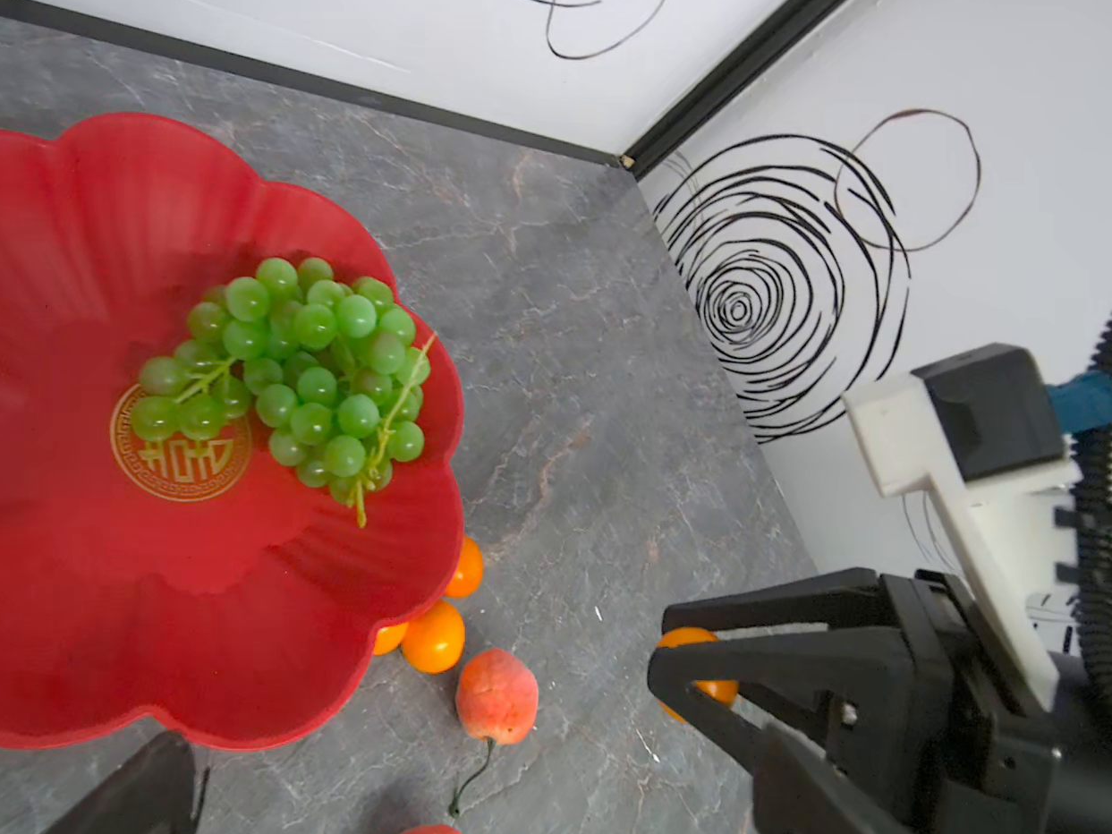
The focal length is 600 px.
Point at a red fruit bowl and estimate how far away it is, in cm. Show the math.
Location: (91, 578)
Endpoints: (89, 121), (89, 738)
Size in pixels = 738 - 121 = 617 px
Real size ≈ 22.6 cm
Distance = focal length · real size / size in pixels = 600 · 22.6 / 617 = 22.0 cm
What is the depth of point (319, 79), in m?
0.460
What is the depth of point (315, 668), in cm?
23.7
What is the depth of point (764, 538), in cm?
57.8
